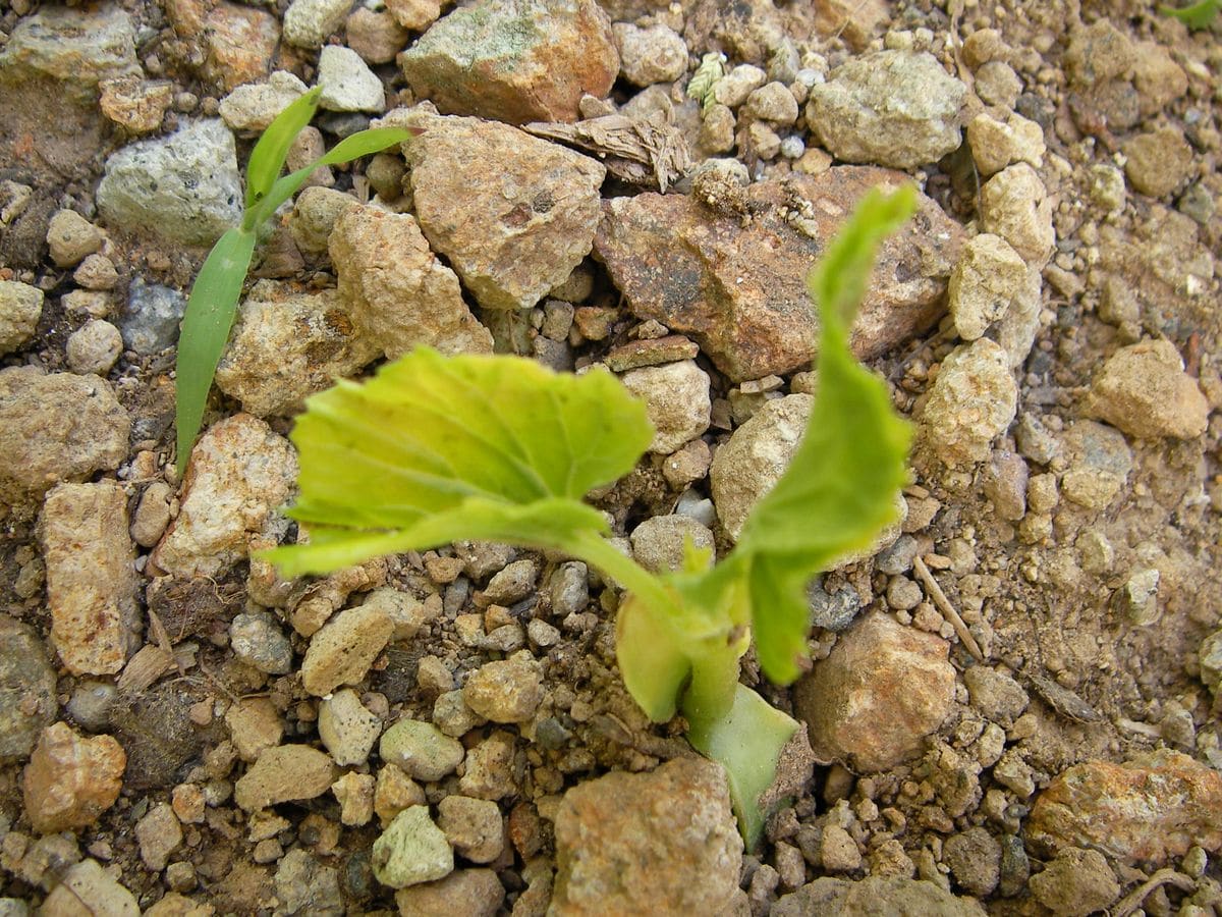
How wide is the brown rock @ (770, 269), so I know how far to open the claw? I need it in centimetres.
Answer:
3.5
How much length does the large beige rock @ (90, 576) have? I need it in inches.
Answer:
1.2
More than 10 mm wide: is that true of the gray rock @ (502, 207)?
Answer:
yes
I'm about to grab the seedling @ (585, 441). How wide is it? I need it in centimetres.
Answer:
7.5
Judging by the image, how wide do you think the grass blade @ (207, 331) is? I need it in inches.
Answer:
0.3
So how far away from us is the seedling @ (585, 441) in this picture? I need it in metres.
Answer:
0.158
